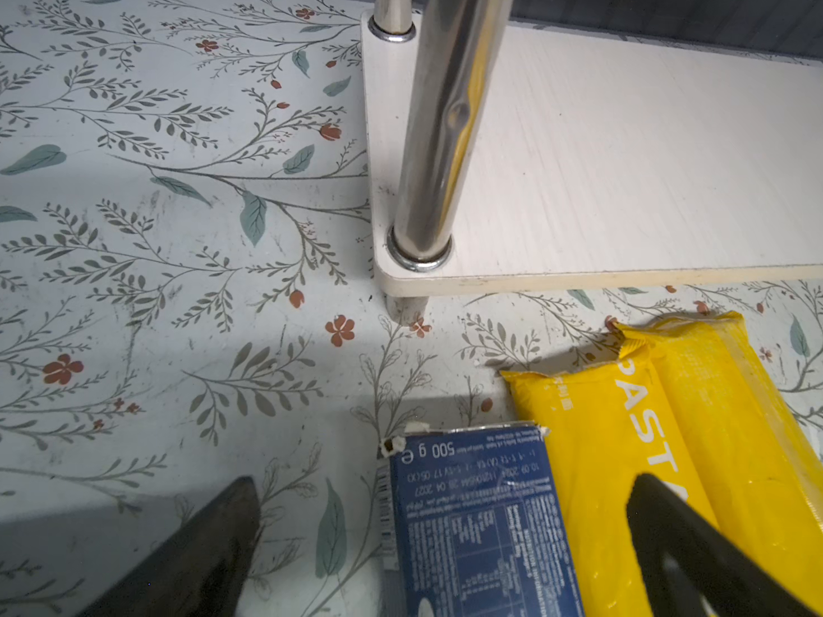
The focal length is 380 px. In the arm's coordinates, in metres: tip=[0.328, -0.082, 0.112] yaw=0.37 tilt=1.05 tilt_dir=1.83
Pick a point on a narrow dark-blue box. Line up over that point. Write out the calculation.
Narrow dark-blue box: pixel (474, 536)
Where the gripper would land: (413, 509)
Offset right in the picture ≈ 0.025 m
Offset up in the picture ≈ -0.008 m
Picture right, in the arm's axes = (cos(yaw), sin(yaw)) = (cos(0.37), sin(0.37)) = (0.932, 0.362)
Picture up, in the arm's axes = (-sin(yaw), cos(yaw)) = (-0.362, 0.932)
Move = offset right * picture right + offset up * picture up = 0.025 * (0.932, 0.362) + (-0.008) * (-0.362, 0.932) = (0.026, 0.002) m
Target = tip + move = (0.328, -0.082) + (0.026, 0.002) = (0.354, -0.080) m
Length of the move = sqrt(0.026^2 + 0.002^2) = 0.026 m
Lined up already (within 0.02 m)? 0.026 >= 0.02, so no
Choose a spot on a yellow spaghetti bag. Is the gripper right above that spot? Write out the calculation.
Yellow spaghetti bag: pixel (785, 517)
Where the gripper would land: (413, 509)
Offset right in the picture ≈ 0.179 m
Offset up in the picture ≈ -0.003 m
Picture right, in the arm's axes = (cos(yaw), sin(yaw)) = (cos(0.37), sin(0.37)) = (0.932, 0.362)
Picture up, in the arm's axes = (-sin(yaw), cos(yaw)) = (-0.362, 0.932)
Move = offset right * picture right + offset up * picture up = 0.179 * (0.932, 0.362) + (-0.003) * (-0.362, 0.932) = (0.168, 0.062) m
Target = tip + move = (0.328, -0.082) + (0.168, 0.062) = (0.496, -0.020) m
Length of the move = sqrt(0.168^2 + 0.062^2) = 0.179 m
Lined up (within 0.02 m)? 0.179 >= 0.02, so no
